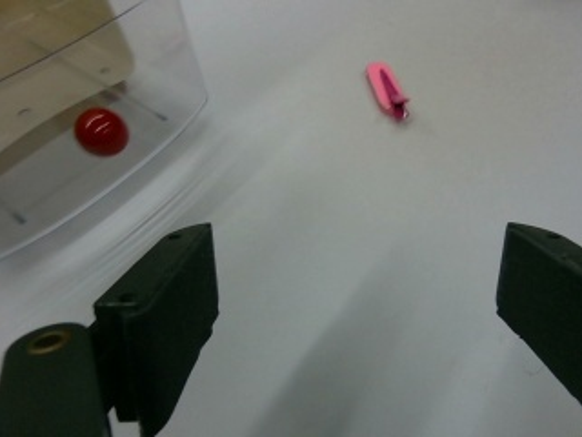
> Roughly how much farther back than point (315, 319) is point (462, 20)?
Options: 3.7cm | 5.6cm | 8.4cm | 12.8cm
12.8cm
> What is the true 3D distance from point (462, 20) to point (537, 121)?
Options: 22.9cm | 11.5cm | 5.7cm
11.5cm
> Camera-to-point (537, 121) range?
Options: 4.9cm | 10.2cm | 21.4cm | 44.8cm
21.4cm
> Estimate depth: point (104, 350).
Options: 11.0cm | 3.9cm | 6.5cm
6.5cm
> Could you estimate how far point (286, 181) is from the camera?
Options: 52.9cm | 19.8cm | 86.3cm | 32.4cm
19.8cm
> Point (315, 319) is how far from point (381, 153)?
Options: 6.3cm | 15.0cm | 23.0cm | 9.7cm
9.7cm
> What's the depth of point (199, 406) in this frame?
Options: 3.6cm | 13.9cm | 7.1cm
13.9cm
